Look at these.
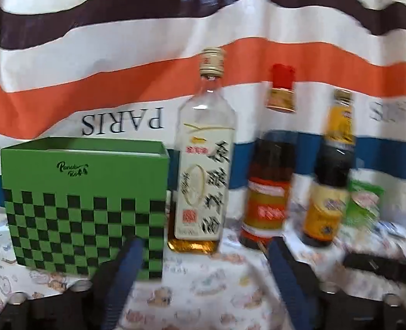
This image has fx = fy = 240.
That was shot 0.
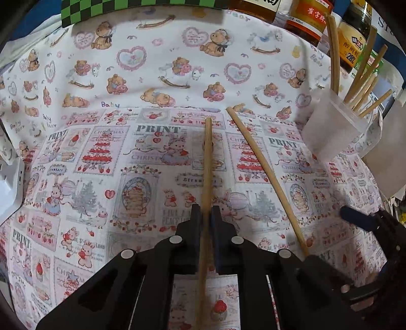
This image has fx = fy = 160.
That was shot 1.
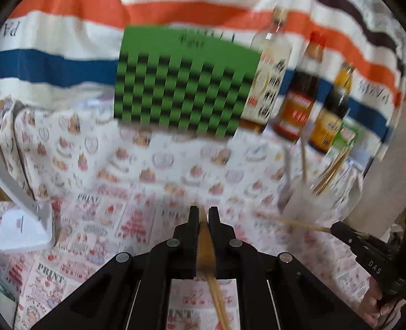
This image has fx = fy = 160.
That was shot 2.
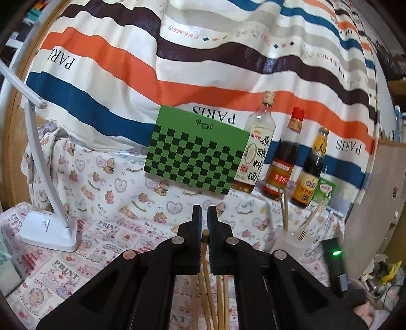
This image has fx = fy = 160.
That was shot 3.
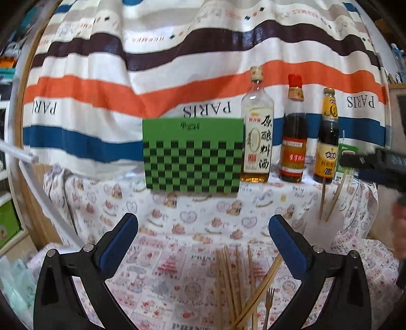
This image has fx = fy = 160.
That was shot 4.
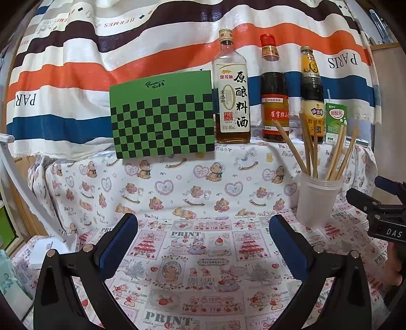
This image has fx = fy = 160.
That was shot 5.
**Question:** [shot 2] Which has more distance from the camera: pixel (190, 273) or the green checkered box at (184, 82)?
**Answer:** green checkered box at (184, 82)

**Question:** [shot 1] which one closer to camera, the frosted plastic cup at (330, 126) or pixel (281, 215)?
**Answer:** pixel (281, 215)

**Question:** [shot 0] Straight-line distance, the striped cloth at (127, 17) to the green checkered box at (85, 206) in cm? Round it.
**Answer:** 21

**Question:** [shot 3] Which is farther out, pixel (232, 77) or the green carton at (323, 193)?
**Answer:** green carton at (323, 193)

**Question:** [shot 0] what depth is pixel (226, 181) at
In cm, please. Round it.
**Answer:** 28

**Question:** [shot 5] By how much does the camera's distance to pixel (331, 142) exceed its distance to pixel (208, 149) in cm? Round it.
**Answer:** 4

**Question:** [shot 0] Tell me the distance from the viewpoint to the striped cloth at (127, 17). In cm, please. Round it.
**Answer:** 23

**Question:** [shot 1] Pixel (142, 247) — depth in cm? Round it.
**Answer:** 11

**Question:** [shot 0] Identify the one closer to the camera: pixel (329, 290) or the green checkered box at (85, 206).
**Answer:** pixel (329, 290)

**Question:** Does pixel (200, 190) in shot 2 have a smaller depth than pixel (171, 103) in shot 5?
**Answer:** No.

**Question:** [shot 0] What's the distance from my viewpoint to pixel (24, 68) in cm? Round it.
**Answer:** 21

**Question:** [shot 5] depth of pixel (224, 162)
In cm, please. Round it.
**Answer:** 27

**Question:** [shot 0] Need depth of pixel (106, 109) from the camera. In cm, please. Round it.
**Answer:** 31

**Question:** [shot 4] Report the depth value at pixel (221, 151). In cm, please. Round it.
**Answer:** 25

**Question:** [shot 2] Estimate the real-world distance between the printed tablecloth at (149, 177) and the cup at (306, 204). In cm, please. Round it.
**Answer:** 29

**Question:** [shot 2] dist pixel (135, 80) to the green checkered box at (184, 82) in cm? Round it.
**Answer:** 6

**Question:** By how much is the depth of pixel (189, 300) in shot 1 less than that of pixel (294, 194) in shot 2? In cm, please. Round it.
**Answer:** 21

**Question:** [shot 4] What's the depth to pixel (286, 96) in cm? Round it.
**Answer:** 29

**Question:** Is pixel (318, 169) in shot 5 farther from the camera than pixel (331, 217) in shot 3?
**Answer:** No.

